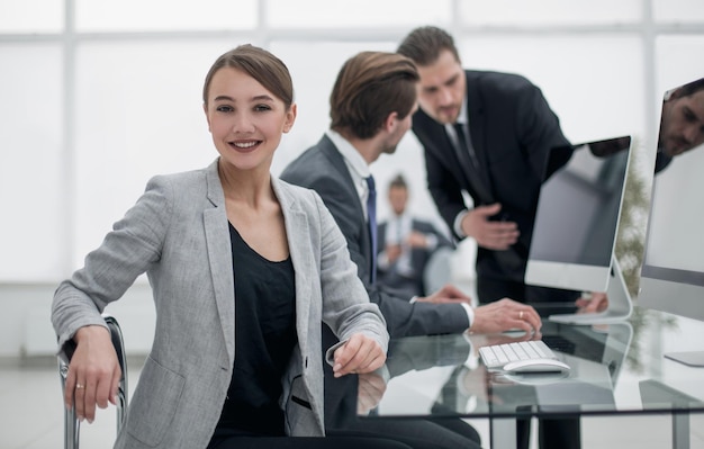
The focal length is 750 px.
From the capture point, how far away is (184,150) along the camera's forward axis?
597cm

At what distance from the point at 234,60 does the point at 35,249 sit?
17.0 feet

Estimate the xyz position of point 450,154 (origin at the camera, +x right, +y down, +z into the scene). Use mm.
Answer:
(391, -277, 2959)

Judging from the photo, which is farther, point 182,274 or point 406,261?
point 406,261

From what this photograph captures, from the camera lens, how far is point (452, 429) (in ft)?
6.13

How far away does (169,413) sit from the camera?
4.25 feet

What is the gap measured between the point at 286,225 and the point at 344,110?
705 millimetres

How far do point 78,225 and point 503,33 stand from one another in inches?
148

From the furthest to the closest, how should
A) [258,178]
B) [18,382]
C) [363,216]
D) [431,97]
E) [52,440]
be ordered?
1. [18,382]
2. [52,440]
3. [431,97]
4. [363,216]
5. [258,178]

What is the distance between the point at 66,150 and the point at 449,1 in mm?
3320

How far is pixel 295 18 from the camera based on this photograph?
6.02 meters

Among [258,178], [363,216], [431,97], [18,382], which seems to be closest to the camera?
[258,178]

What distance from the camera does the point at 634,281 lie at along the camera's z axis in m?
4.95

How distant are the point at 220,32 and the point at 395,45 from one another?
4.61 ft

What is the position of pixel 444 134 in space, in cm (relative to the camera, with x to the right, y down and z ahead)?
(36, -35, 292)

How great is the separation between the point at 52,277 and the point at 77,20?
2.07 meters

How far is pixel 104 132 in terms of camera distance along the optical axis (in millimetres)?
6031

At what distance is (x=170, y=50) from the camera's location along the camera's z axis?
5961mm

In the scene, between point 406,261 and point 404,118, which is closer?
point 404,118

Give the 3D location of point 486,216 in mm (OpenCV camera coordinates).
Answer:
(510, -30, 2828)

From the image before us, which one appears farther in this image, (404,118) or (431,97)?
(431,97)

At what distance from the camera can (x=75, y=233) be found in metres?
6.02

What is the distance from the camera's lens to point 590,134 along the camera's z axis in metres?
5.98
